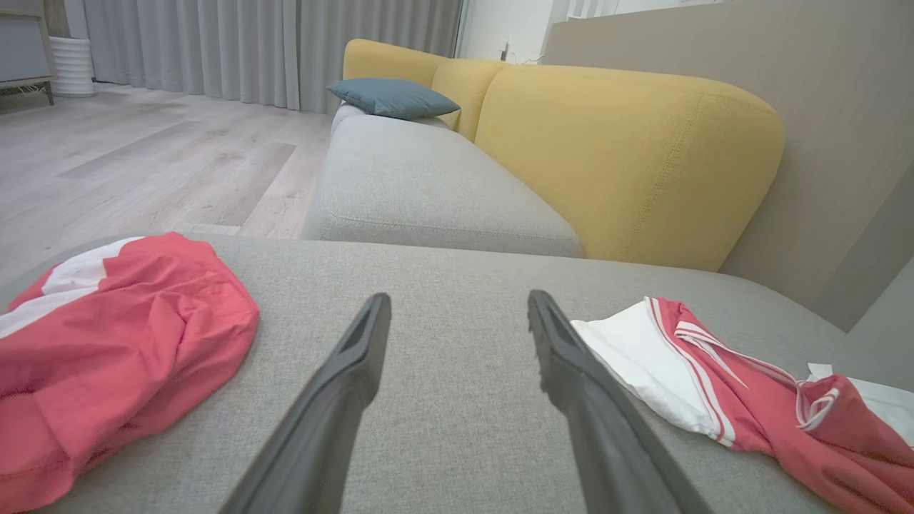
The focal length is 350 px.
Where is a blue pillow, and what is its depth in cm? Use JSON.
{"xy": [385, 97], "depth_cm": 154.4}
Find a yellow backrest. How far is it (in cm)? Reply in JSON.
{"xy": [645, 150], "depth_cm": 66.1}
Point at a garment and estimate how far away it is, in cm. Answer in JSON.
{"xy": [128, 329], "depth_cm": 21.4}
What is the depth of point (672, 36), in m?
0.988
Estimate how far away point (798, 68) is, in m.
0.675
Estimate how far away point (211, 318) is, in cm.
23.6
